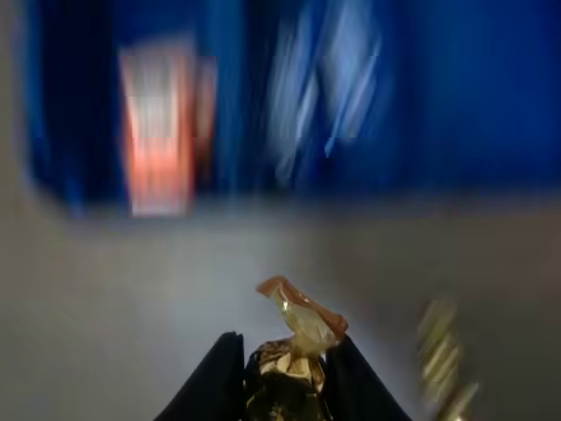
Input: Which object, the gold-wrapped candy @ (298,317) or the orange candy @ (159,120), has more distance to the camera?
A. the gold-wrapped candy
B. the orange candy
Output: B
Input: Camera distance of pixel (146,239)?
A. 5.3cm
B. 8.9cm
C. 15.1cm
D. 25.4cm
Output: D
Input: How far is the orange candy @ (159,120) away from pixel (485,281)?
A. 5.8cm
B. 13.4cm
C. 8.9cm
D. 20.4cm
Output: D
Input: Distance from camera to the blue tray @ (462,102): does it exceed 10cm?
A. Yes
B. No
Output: A
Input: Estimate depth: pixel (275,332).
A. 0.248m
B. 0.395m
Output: A
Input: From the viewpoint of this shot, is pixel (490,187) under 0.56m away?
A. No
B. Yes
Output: B
